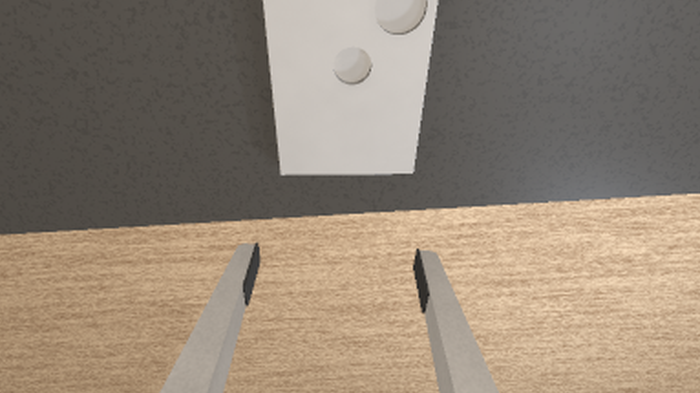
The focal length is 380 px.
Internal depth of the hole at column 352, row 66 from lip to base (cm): 0.6
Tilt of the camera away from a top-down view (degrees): 38
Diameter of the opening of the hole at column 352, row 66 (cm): 2.8
